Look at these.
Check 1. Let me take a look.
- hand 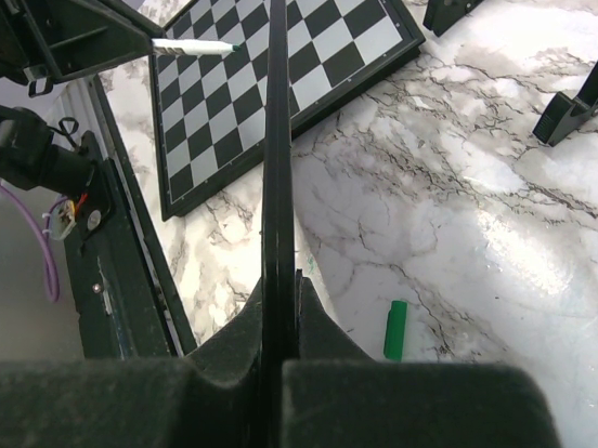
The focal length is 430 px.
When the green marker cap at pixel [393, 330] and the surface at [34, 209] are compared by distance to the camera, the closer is the green marker cap at pixel [393, 330].
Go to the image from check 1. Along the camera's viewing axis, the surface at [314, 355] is 80 mm out.
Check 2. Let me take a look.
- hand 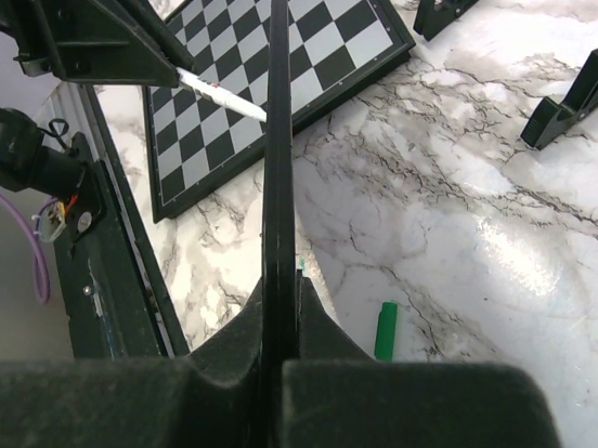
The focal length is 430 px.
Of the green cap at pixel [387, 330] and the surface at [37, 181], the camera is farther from the surface at [37, 181].
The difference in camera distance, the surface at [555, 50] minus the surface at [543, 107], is 45 mm.
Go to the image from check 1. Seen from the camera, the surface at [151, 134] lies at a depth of 580 mm.
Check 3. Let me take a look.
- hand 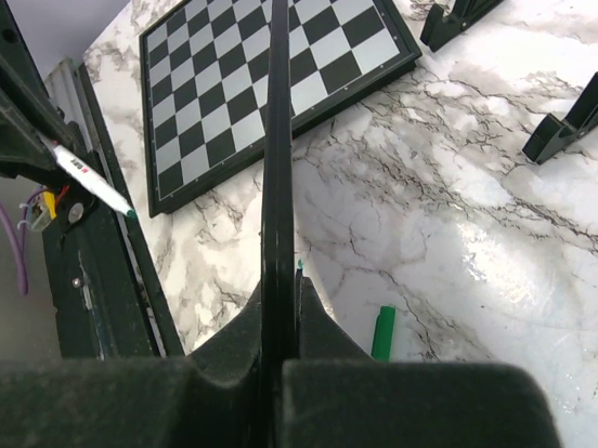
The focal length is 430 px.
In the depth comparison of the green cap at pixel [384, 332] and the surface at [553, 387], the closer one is the surface at [553, 387].
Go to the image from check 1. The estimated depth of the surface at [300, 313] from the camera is 105 mm.
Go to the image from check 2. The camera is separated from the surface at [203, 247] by 440 mm.
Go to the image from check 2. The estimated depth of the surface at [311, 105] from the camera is 388 mm.
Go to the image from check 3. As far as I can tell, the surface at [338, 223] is 362 mm from the camera.
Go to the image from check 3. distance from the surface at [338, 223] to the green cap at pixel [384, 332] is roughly 102 mm
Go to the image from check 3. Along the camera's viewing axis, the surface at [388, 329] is 303 mm out.
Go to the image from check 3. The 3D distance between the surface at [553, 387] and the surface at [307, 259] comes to 199 mm.
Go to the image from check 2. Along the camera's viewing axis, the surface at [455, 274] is 289 mm out.
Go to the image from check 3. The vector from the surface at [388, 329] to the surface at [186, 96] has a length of 357 mm.
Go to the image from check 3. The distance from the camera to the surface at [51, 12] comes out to 716 mm.
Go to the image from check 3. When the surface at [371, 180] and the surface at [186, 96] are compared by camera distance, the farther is the surface at [186, 96].
